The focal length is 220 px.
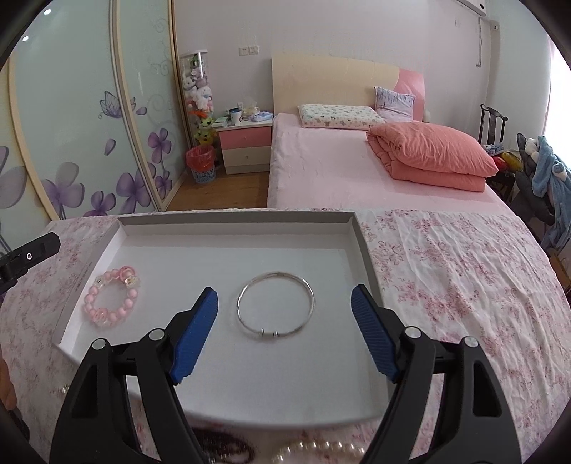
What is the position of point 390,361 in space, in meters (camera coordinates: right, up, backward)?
(0.037, -0.046, -0.062)

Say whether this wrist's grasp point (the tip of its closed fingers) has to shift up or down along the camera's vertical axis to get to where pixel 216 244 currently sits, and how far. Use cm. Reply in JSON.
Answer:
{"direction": "up", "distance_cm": 2.1}

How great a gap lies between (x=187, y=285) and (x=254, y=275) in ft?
0.237

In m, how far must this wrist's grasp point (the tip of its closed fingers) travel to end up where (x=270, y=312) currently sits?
0.071

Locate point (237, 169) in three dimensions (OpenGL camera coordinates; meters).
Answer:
(-0.420, 0.543, -1.849)

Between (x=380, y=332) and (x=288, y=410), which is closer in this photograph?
(x=380, y=332)

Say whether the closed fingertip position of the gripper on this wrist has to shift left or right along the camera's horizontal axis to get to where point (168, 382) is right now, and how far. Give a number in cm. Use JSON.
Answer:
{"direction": "left", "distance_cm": 3.7}

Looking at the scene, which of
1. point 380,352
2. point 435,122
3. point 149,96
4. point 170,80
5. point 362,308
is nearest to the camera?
point 380,352

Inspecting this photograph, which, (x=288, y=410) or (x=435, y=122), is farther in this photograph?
(x=435, y=122)

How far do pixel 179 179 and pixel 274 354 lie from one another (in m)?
1.982

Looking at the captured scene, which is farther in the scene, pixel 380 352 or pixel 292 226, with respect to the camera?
pixel 292 226

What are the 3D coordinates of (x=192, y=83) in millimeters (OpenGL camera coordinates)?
(-774, 1246, -1422)

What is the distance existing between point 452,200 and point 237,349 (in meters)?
1.100

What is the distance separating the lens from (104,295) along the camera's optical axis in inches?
7.50

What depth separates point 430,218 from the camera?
0.281 m

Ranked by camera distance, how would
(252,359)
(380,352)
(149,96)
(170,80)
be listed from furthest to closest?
(170,80) > (149,96) > (252,359) > (380,352)

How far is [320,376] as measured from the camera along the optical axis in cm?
14.4

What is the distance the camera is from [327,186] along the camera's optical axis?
908mm

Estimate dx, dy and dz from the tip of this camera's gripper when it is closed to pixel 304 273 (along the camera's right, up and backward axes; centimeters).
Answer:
(1.8, -0.6, -9.0)

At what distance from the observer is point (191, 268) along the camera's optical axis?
227 millimetres

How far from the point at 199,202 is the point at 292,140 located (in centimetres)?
84.5

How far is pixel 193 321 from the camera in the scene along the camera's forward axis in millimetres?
80

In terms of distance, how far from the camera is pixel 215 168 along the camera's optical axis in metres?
1.944

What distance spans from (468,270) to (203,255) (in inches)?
13.00

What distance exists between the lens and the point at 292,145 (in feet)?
4.083

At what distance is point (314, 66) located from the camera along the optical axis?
1489mm

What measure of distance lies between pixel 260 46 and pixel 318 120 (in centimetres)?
92.3
